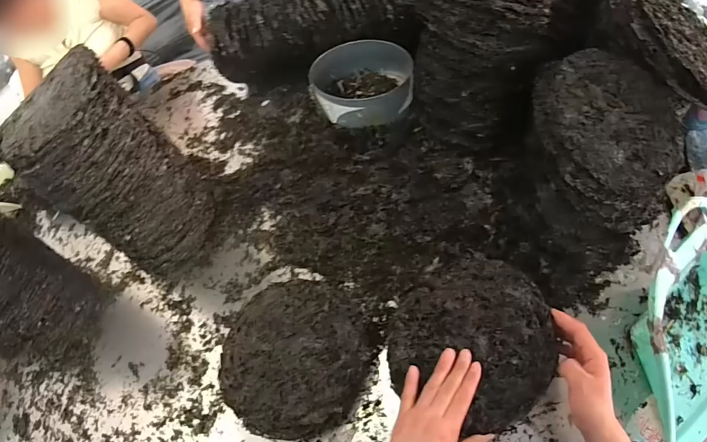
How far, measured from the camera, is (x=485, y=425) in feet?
1.230

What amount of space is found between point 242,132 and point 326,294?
18.46 inches

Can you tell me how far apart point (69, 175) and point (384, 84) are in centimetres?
63.7

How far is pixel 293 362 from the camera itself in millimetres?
477

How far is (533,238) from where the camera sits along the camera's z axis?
0.551 metres

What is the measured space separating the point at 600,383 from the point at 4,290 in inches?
34.32

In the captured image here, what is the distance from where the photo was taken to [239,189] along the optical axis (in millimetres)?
722

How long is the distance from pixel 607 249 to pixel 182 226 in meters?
0.659

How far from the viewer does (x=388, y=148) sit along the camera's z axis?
2.272ft

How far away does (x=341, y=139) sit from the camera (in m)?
0.716

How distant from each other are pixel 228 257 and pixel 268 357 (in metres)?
0.234

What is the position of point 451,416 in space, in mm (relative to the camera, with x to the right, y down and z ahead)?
(109, 196, 366)

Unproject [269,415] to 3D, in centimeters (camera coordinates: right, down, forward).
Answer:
(-9.8, 24.0, 43.8)

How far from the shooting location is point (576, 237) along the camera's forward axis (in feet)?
1.676

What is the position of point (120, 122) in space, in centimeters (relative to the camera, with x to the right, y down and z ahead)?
(-30.6, -14.4, 45.7)

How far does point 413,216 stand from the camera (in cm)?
60.8

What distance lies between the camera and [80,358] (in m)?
0.597
